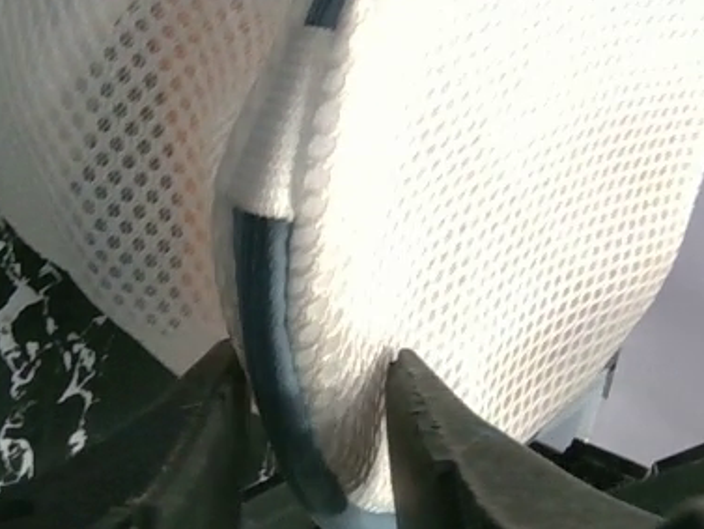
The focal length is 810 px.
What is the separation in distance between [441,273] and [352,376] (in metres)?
0.03

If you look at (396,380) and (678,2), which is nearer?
(396,380)

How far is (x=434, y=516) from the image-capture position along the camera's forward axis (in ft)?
0.24

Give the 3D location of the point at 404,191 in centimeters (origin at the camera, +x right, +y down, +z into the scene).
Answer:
(0.8, -1.2, 13.0)

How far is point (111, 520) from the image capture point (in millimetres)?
71

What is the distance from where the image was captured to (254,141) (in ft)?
0.35

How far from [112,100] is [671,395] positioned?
0.67 m

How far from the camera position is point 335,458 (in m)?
0.13

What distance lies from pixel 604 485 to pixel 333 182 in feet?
1.20

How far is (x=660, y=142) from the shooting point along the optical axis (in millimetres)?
180

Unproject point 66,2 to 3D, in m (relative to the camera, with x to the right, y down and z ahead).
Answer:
(-0.048, -0.044, 0.133)

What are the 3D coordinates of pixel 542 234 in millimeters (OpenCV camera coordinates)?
(38, -6, 164)

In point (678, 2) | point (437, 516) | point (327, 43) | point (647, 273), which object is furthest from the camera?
point (647, 273)

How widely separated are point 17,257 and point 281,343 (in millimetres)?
137

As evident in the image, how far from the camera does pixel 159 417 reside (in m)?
0.10

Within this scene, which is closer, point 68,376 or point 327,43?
point 327,43

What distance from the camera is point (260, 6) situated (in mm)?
115

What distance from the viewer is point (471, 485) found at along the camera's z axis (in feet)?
0.27

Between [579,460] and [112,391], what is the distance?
27.7 centimetres

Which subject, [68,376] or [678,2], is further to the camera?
[68,376]

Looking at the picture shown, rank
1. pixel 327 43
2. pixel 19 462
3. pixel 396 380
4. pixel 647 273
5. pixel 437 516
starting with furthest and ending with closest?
pixel 19 462 → pixel 647 273 → pixel 396 380 → pixel 327 43 → pixel 437 516

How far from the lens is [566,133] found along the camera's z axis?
15.8 centimetres
